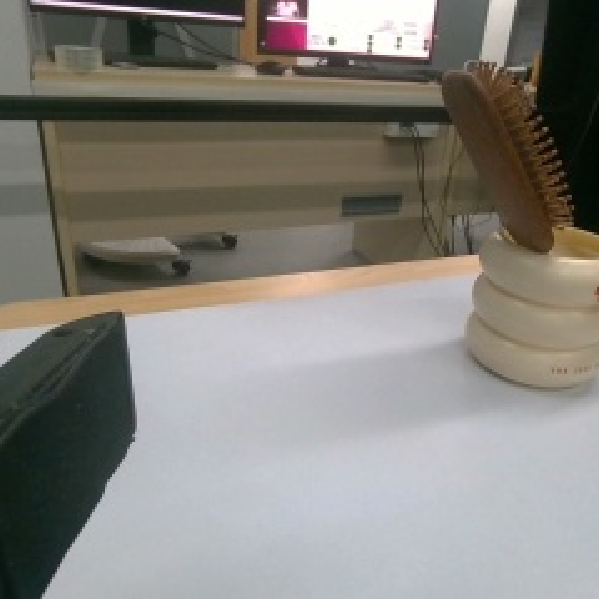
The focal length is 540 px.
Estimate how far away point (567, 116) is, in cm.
144.8
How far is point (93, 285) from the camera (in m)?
1.89
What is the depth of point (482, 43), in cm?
446.7
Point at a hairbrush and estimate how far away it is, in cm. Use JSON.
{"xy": [497, 123], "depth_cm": 30.8}
